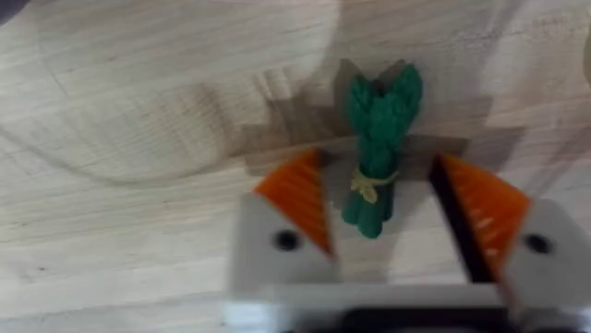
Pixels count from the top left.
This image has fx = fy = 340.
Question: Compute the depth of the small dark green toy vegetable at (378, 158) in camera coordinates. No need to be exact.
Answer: Approx. 17 cm

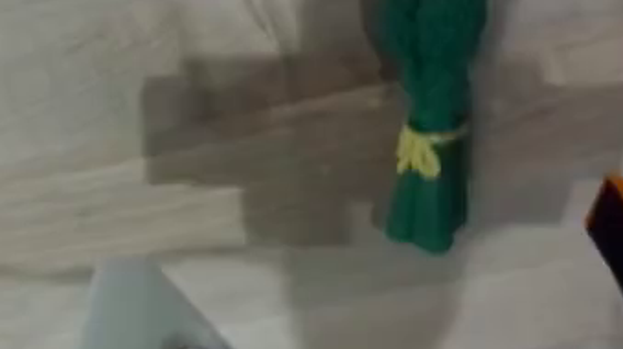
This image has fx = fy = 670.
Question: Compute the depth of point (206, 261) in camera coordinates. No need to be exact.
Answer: Approx. 25 cm

